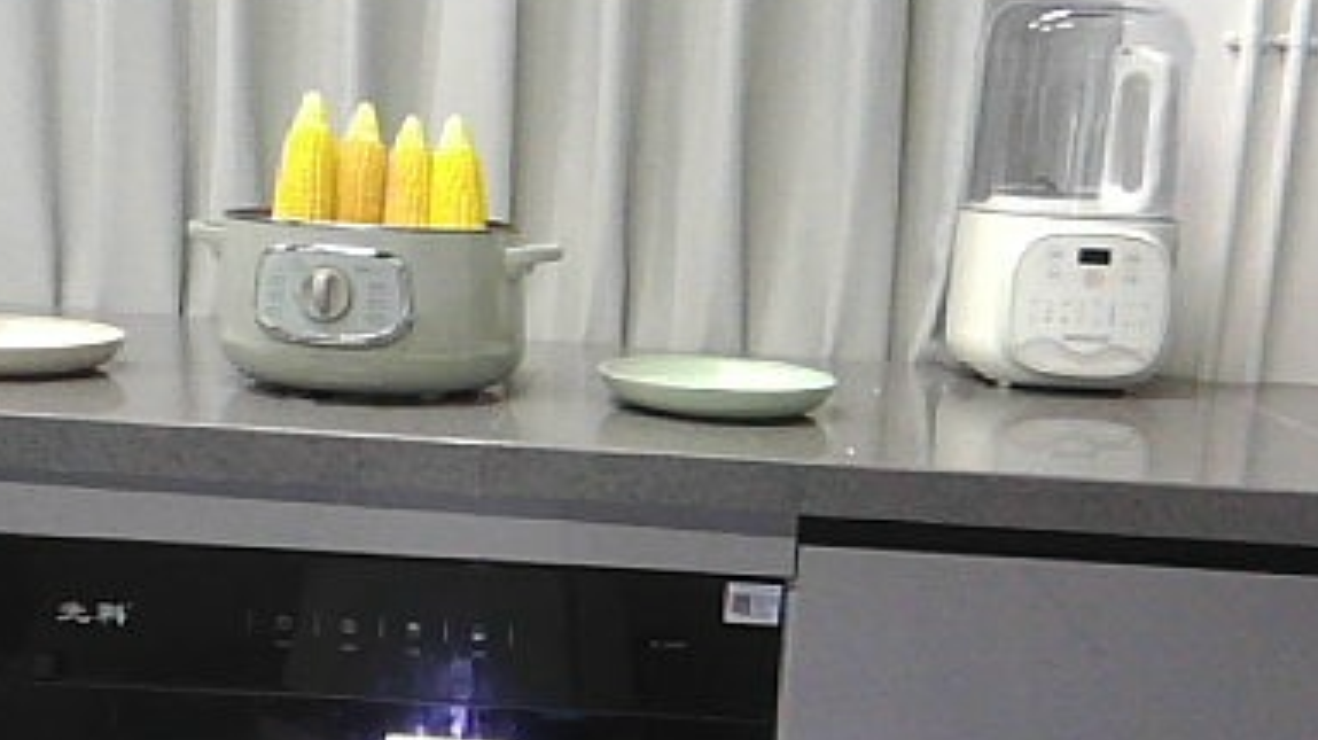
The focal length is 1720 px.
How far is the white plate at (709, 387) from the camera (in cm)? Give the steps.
True size ≈ 17.7 cm
Edge pixels: (610, 387), (834, 387)
Size in pixels = 834 − 610 = 224 px
Distance from the camera = focal length × true size ÷ size in pixels = 1720 × 17.7 ÷ 224 = 135.9 cm
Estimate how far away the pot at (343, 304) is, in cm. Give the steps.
True size ≈ 23.3 cm
Edge pixels: (217, 297), (520, 314)
Size in pixels = √((520 − 217)² + (314 − 297)²) = 303 px
Distance from the camera = focal length × true size ÷ size in pixels = 1720 × 23.3 ÷ 303 = 132.3 cm
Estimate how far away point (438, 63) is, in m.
1.77
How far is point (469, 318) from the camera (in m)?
1.33
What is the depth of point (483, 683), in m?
1.26
